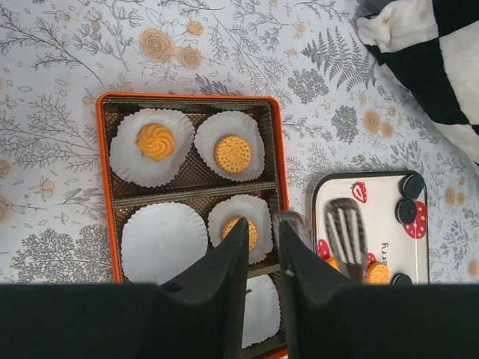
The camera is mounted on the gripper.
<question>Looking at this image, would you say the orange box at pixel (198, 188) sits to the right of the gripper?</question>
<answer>no</answer>
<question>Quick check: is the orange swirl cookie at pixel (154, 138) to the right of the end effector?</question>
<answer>no</answer>
